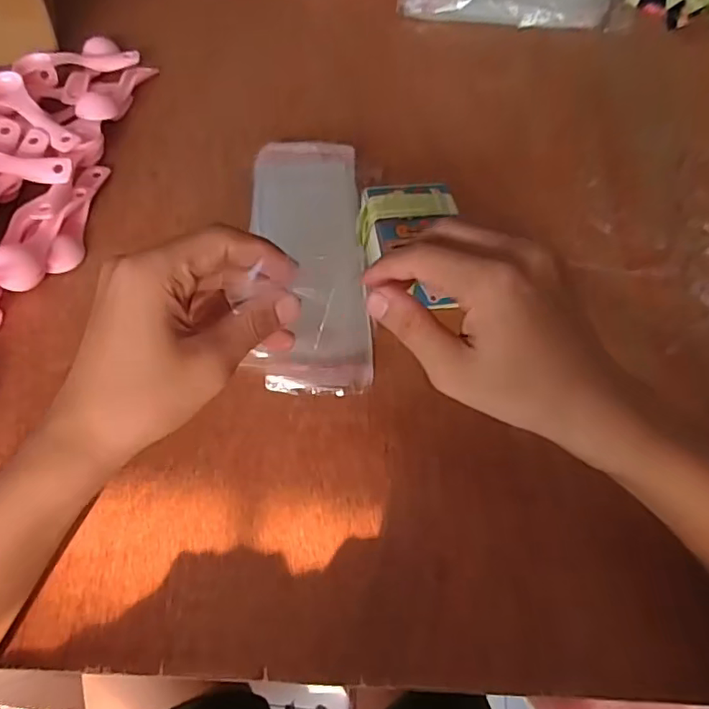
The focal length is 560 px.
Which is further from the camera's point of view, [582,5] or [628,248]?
[582,5]

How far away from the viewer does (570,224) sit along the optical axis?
0.478 metres

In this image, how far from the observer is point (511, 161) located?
0.512 meters

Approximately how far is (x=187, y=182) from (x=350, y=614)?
358mm

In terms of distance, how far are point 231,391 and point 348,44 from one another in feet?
1.324

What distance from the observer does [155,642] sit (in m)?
0.265

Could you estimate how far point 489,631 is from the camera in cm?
29.0

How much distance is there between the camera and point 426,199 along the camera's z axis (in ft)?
1.389

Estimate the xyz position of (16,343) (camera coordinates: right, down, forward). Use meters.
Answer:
(-0.232, -0.007, 0.360)

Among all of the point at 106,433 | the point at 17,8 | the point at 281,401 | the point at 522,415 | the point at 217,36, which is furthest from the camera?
the point at 217,36

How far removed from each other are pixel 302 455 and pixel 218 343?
116 millimetres

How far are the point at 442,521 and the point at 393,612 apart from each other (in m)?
0.060

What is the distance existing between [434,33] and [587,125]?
18.3 cm

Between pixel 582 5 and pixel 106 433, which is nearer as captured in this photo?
pixel 106 433

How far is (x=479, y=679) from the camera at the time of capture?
28.0 cm

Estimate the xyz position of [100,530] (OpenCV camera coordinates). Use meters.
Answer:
(-0.146, 0.101, 0.295)

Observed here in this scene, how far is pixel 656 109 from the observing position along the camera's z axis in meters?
0.573

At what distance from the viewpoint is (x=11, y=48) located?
0.534 m

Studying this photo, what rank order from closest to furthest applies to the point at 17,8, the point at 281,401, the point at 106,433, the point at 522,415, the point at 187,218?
the point at 106,433 < the point at 522,415 < the point at 281,401 < the point at 187,218 < the point at 17,8

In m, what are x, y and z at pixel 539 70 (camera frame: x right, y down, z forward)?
(0.167, -0.262, 0.590)

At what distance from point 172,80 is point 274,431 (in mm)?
391

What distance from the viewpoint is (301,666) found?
0.878ft
